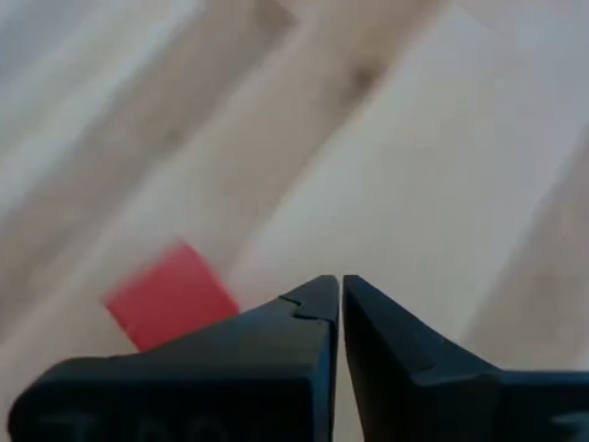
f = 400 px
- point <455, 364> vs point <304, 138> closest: point <455, 364>
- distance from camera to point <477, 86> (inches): 7
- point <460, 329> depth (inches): 6
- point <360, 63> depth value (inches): 7
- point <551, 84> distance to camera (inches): 7
